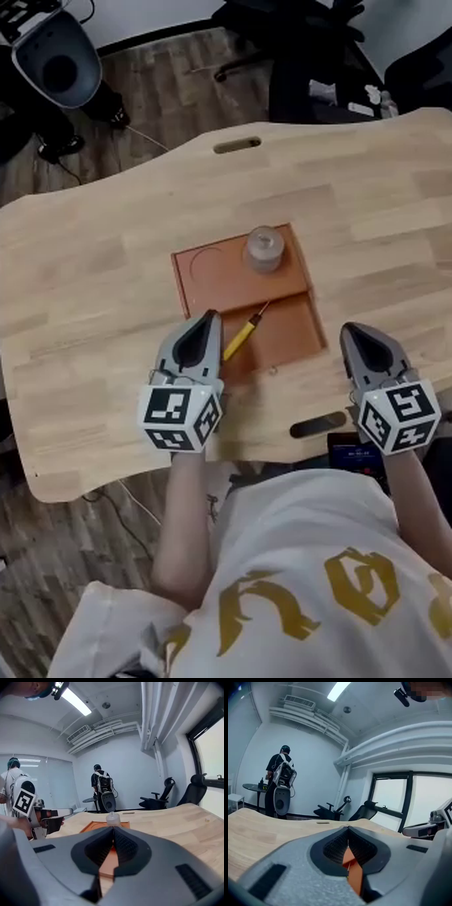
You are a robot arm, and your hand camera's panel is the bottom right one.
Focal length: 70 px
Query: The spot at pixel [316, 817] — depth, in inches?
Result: 80.5 in
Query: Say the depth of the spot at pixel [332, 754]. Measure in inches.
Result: 81.6 in
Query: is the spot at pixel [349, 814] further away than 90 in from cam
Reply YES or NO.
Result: NO
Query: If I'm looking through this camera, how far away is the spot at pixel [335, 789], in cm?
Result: 227.6 cm
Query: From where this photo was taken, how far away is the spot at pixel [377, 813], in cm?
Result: 133.9 cm
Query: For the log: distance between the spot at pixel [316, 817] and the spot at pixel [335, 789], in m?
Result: 1.107 m
